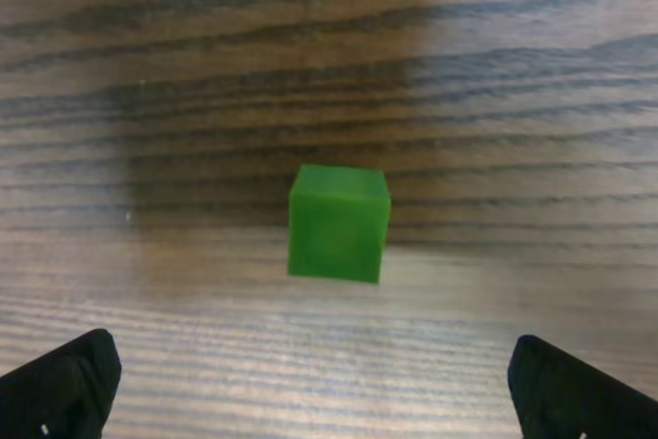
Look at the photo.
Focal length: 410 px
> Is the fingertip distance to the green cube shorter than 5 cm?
Yes
